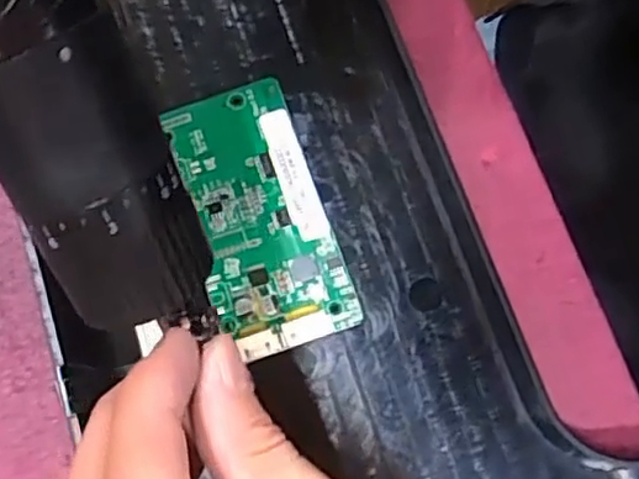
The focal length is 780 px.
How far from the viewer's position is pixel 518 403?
26.2 cm

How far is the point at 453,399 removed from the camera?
0.264 metres

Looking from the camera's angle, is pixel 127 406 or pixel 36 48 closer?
pixel 36 48

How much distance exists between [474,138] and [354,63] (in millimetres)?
52

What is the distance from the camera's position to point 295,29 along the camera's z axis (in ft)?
0.960

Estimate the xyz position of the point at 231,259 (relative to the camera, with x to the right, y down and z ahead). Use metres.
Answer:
(-0.031, 0.007, 0.269)

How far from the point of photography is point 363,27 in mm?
294

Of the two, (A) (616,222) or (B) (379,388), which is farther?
(A) (616,222)

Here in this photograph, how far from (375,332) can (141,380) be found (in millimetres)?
125

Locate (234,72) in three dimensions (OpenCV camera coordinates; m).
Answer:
(-0.032, -0.063, 0.289)

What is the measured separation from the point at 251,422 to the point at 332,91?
15.3 cm

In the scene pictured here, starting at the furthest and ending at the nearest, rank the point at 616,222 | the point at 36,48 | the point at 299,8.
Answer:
the point at 616,222, the point at 299,8, the point at 36,48

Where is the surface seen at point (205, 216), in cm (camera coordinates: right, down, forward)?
(-4.0, -0.8, 27.1)

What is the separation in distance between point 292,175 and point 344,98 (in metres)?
0.038

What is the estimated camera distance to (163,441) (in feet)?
0.484

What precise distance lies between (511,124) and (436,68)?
0.035 meters

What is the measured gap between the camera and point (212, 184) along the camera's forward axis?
0.274 metres

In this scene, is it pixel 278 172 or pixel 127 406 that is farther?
pixel 278 172

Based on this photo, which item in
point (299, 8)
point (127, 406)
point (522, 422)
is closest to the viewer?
point (127, 406)

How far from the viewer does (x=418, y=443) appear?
0.856 ft

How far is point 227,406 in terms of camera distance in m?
0.170

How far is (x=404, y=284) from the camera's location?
0.274 m

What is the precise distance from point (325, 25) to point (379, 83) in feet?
0.102
